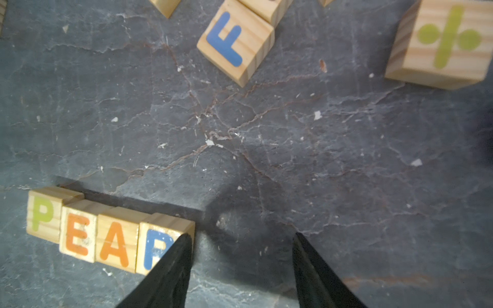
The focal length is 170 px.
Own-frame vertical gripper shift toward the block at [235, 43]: Up
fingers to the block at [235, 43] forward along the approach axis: 39 millimeters
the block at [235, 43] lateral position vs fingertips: 5 millimeters left
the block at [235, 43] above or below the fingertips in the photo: Above
